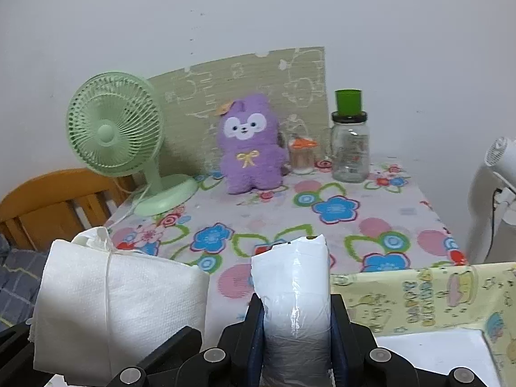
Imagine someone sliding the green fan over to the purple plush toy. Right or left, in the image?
right
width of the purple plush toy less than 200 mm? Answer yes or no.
yes
